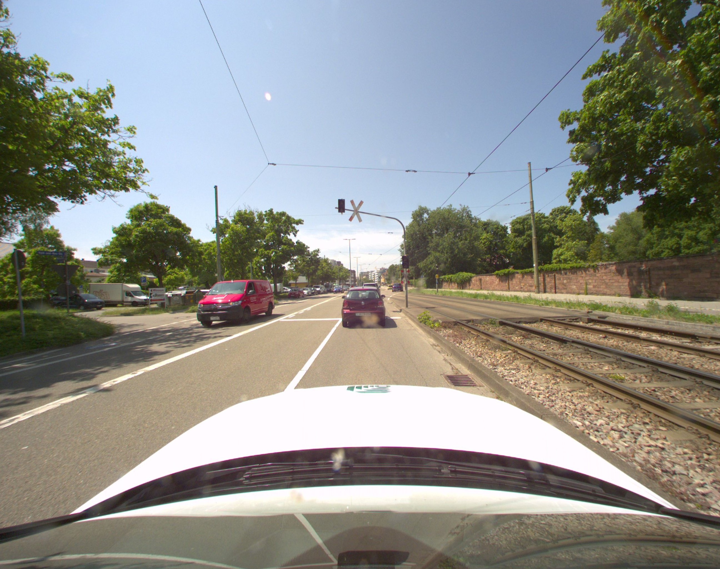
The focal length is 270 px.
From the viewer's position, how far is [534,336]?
751cm

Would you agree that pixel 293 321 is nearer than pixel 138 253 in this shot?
Yes

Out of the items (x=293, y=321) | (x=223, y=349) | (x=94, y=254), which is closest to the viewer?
(x=223, y=349)

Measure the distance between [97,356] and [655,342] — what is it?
13014 mm

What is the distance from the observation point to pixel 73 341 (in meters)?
9.01

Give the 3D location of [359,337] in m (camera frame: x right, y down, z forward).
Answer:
(-0.16, 1.58, 7.89)

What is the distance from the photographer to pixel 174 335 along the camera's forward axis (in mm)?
9306

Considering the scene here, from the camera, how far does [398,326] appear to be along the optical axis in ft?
32.4

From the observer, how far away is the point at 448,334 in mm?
7829

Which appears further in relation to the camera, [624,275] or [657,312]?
[624,275]

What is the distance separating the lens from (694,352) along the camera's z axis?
508 centimetres

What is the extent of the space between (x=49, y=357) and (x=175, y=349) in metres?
3.61

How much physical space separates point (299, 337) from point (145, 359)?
3525 millimetres

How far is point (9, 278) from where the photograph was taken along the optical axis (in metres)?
28.0

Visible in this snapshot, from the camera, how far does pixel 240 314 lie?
11.6 meters

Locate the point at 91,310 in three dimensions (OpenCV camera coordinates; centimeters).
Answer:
(-3295, 325, 3245)

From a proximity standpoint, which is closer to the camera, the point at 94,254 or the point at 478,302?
the point at 478,302

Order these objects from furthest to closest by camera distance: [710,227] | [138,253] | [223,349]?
[710,227] → [138,253] → [223,349]

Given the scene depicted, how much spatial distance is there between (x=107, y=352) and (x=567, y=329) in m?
13.2

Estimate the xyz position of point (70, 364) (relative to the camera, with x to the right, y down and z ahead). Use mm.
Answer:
(-6509, 1791, 5954)

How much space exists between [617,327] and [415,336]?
20.9 ft

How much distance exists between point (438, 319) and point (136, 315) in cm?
2276

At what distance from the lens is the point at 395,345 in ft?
22.2
